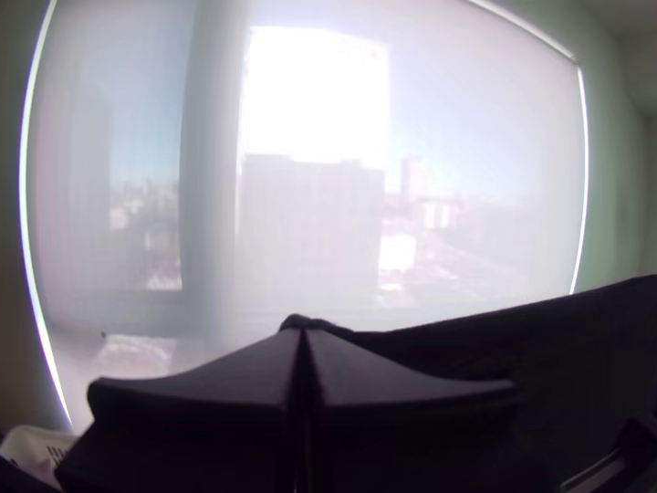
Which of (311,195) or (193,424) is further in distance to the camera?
(311,195)

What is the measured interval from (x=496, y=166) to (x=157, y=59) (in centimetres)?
94.6

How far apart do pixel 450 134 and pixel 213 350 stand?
828 mm

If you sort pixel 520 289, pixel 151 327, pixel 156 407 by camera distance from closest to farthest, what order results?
1. pixel 156 407
2. pixel 151 327
3. pixel 520 289

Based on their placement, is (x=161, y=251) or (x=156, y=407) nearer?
(x=156, y=407)

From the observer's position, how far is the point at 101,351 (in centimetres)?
65.7

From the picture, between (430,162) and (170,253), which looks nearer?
(170,253)

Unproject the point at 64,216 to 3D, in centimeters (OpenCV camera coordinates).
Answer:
(-66.0, -8.0, 58.4)

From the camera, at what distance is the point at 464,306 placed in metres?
0.859

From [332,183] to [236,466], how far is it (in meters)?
0.704

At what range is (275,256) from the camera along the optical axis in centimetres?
71.8

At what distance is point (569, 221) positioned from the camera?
92.1 centimetres

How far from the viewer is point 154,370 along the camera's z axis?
697 mm

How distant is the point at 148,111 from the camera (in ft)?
1.950

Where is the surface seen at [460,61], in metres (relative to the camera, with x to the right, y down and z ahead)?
(0.385, -0.522, 0.727)

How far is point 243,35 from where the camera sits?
0.606 m

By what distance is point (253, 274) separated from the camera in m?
0.714

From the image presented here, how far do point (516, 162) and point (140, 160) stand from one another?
3.382ft

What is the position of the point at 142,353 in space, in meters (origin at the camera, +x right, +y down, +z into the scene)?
(-0.480, 0.282, 0.685)

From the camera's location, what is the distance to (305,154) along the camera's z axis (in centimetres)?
69.0

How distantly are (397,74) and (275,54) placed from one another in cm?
30.5

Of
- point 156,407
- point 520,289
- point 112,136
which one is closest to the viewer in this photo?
point 156,407

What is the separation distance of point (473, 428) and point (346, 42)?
2.676 ft
